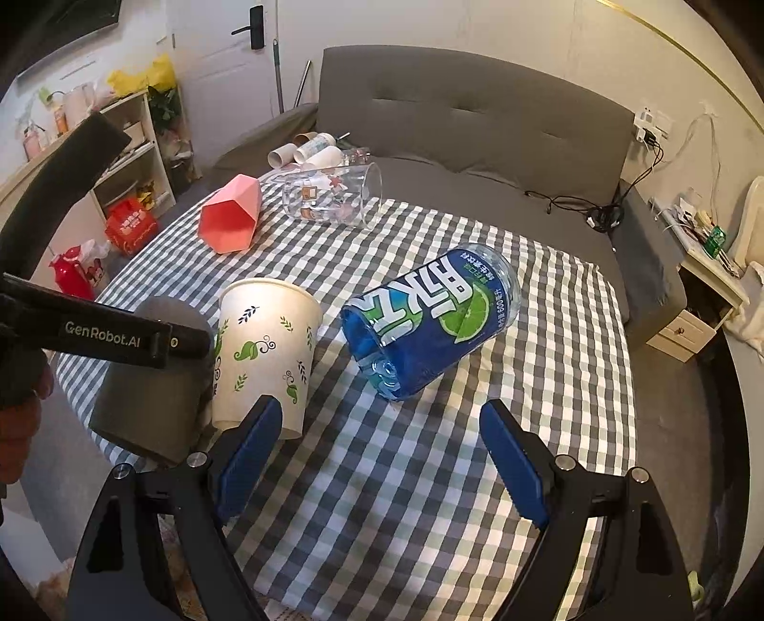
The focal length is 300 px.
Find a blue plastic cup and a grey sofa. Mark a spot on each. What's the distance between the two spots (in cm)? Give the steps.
Blue plastic cup: at (430, 320), depth ≈ 15.1 cm
Grey sofa: at (478, 120), depth ≈ 76.9 cm
Gap in the image plane ≈ 72.5 cm
Depth gap = 76.9 - 15.1 = 61.8 cm
Total distance = sqrt(gap in the image plane^2 + depth gap^2) = sqrt(72.5^2 + 61.8^2) = 95.3 cm
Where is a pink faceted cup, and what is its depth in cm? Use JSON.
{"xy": [232, 215], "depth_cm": 25.7}
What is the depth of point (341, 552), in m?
0.13
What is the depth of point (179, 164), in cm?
139.8
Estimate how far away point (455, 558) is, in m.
0.12
